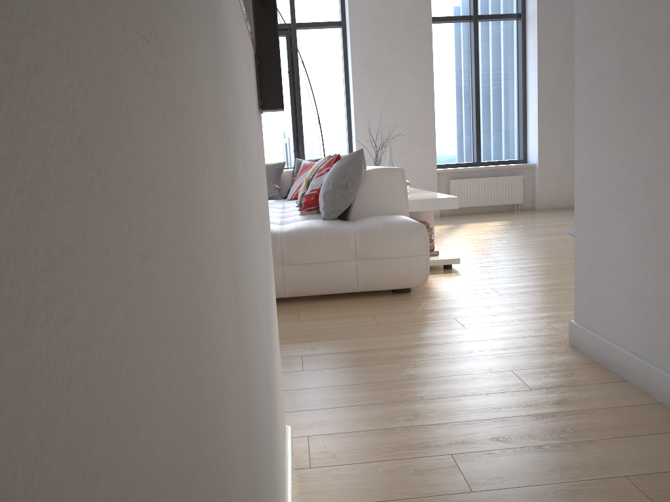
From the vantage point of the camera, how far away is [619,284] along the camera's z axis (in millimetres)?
1978

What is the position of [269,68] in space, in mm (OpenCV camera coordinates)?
(-148, -411, 1305)

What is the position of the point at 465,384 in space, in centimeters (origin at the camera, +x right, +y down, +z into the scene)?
(45, 46, 201)

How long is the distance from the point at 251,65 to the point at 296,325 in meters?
1.90

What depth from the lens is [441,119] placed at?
7.61 metres

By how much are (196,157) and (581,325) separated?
7.23ft

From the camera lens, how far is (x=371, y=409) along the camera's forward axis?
1.85m

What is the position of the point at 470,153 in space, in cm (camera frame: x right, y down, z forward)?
(179, -130, 770)

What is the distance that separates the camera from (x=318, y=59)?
737cm

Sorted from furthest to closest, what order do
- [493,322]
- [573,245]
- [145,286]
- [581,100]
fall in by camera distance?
[573,245] → [493,322] → [581,100] → [145,286]

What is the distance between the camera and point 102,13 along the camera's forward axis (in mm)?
181

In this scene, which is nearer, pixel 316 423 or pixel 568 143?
pixel 316 423

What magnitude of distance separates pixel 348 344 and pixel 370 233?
90cm

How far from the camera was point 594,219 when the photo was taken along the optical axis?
2.12 meters

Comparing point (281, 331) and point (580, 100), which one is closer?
point (580, 100)

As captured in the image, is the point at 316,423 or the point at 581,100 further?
the point at 581,100

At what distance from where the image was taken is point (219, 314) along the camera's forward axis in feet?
1.32

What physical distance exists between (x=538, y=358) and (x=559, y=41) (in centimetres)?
608

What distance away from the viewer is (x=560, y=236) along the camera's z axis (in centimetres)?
515

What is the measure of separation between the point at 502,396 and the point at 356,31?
590 cm

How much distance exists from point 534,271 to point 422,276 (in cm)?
93

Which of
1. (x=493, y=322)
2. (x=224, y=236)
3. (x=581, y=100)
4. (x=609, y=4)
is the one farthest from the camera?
(x=493, y=322)

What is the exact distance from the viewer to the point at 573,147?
733 centimetres
